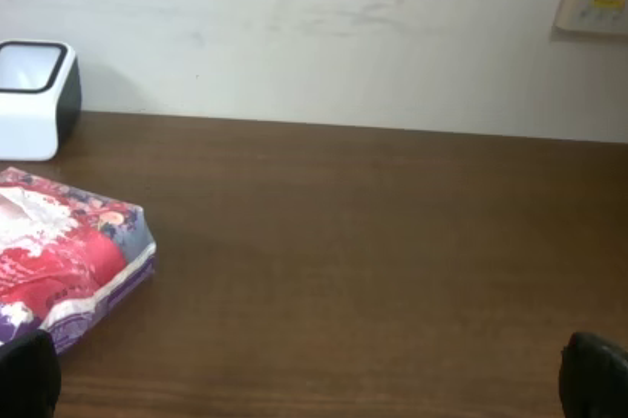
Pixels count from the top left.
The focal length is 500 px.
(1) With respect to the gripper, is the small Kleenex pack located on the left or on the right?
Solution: Left
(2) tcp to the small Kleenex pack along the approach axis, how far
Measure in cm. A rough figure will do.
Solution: 16 cm
